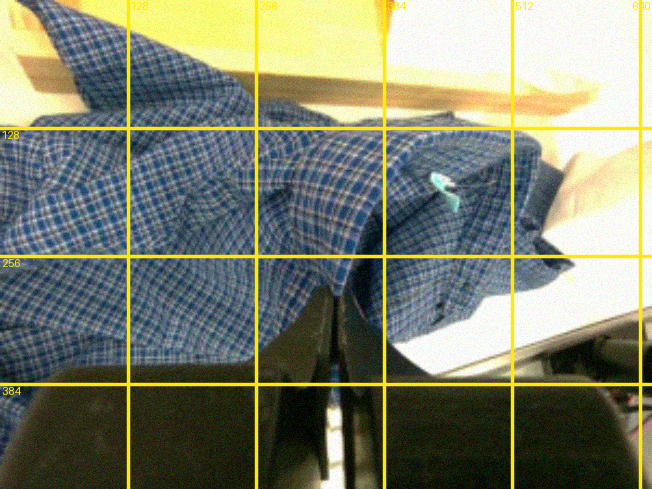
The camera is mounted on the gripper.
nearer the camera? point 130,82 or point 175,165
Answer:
point 175,165
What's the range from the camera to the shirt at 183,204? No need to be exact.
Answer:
227mm
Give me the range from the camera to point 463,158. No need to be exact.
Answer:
214mm
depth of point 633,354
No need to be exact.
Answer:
448mm
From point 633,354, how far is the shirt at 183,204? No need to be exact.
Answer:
504mm
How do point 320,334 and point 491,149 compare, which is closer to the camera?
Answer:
point 320,334
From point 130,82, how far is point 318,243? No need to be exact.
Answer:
194mm
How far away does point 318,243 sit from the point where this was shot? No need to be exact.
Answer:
147mm
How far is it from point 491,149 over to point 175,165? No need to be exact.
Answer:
172mm
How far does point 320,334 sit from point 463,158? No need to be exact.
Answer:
154mm
